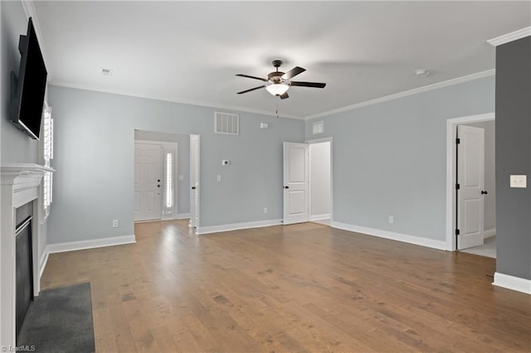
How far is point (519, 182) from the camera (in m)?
3.168
